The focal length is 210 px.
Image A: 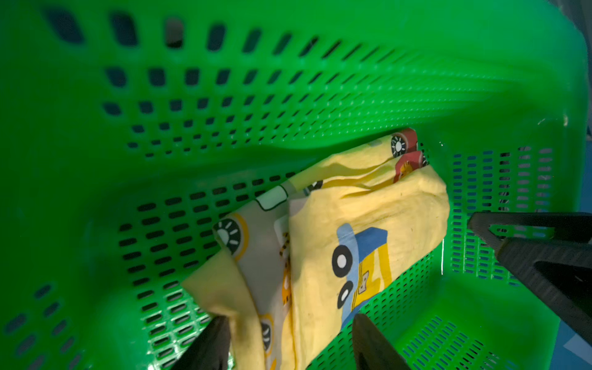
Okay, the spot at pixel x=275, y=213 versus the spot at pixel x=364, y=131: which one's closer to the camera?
The spot at pixel x=275, y=213.

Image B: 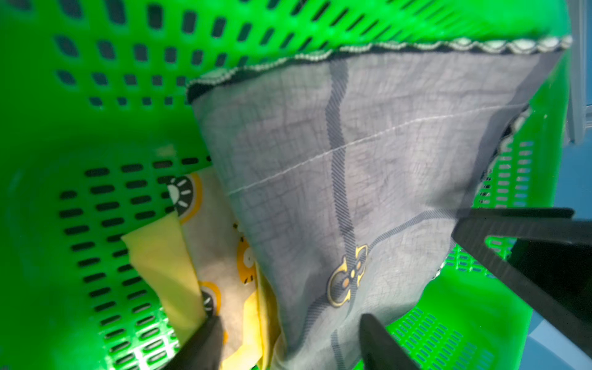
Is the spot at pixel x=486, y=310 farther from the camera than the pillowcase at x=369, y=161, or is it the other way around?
The spot at pixel x=486, y=310.

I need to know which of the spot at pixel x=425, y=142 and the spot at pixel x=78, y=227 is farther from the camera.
The spot at pixel x=425, y=142.

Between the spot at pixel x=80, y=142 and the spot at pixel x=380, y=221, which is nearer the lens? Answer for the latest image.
The spot at pixel x=80, y=142.

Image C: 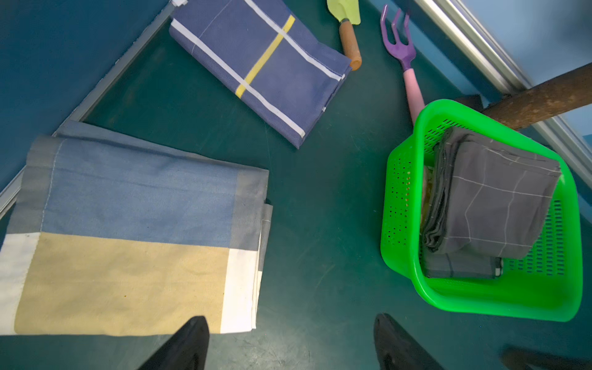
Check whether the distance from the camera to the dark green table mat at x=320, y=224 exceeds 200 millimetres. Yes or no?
Yes.

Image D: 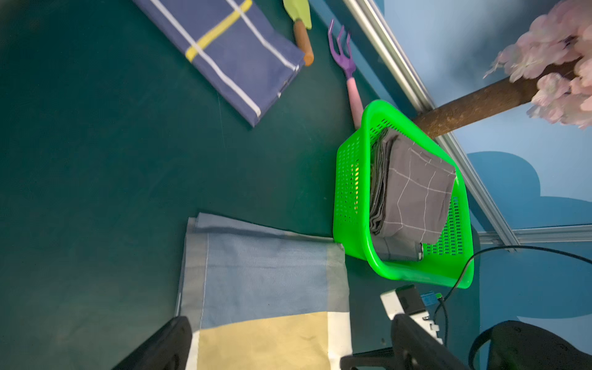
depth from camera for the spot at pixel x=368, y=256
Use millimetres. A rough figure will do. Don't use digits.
Two hundred fifty-four millimetres.

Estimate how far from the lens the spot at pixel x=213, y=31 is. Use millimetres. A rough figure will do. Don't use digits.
Two hundred sixty-nine millimetres.

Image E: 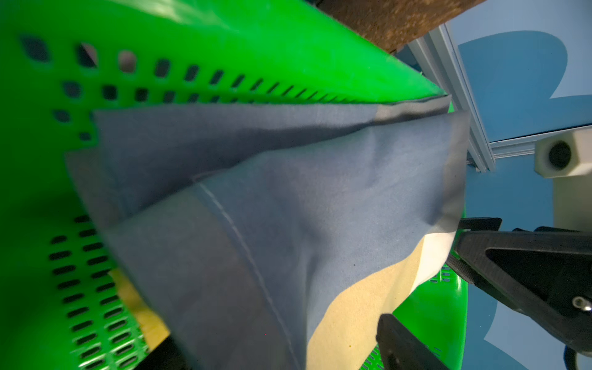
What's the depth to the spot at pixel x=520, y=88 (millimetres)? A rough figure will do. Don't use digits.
Three hundred fifty-nine millimetres.

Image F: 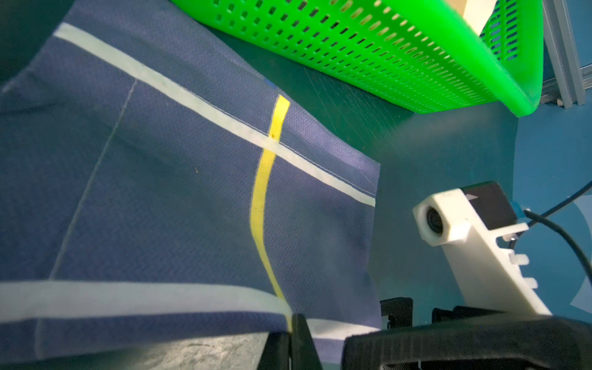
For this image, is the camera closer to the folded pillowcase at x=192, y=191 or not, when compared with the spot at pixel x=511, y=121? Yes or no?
Yes.

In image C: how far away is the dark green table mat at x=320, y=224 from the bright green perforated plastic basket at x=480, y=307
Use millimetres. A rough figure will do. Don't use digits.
Two hundred twenty millimetres.

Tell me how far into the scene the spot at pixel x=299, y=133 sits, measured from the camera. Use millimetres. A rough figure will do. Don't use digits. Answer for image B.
Seventy-seven millimetres.

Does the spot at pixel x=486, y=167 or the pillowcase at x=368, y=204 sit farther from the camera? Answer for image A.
The spot at pixel x=486, y=167.

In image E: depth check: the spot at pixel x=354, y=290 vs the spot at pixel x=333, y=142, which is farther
The spot at pixel x=354, y=290.

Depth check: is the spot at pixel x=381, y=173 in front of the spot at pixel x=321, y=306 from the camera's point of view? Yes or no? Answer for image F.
No.

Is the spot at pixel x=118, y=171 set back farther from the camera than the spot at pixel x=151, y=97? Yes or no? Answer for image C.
No.

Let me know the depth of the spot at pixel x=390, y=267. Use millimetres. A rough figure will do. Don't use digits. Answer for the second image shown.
One hundred fifty-three millimetres.

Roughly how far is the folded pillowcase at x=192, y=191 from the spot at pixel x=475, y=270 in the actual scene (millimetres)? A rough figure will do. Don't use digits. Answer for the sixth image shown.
One hundred seventy-one millimetres.

